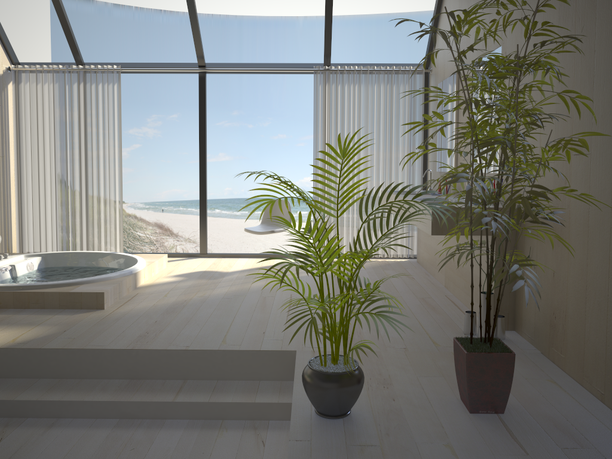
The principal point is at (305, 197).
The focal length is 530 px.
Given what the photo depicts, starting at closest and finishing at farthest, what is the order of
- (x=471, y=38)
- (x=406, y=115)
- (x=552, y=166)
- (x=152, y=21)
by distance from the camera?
(x=552, y=166)
(x=471, y=38)
(x=406, y=115)
(x=152, y=21)

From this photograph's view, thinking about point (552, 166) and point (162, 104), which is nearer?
point (552, 166)

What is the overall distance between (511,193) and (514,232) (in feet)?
4.28

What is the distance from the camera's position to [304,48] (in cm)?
1591

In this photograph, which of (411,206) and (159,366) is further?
(159,366)

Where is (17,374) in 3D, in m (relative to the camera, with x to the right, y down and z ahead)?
(-1.61, 0.99, 2.96)

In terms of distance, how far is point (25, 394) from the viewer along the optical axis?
2758mm

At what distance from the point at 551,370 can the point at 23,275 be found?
4393mm

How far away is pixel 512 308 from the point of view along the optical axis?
3.30 metres

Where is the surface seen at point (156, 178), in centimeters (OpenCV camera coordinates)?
(-438, -55, 1548)

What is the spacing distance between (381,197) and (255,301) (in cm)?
211

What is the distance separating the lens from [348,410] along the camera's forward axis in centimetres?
214

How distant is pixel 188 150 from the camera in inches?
620

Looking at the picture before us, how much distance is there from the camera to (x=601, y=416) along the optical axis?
7.13ft

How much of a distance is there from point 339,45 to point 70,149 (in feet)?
37.3

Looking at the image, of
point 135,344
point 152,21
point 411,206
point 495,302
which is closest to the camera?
point 411,206

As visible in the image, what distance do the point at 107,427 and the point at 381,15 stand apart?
48.7 ft

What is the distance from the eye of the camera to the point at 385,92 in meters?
5.68

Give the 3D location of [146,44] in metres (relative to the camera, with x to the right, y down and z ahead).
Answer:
(-4.57, -4.40, 15.18)

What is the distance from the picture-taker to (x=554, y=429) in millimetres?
2067

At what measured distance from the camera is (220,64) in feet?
19.1

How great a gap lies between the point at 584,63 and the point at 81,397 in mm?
2975

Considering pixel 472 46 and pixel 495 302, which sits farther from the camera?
pixel 495 302
